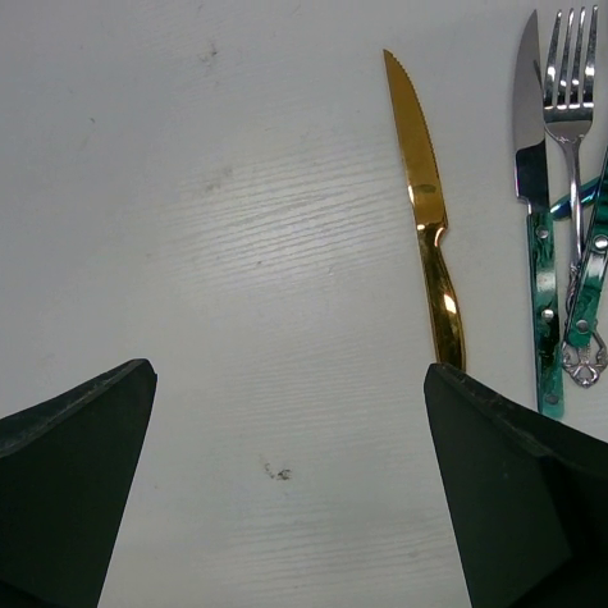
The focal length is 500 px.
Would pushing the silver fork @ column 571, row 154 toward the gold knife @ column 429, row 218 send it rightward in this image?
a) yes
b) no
b)

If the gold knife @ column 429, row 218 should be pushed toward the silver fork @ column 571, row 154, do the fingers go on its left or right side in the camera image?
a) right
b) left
b)

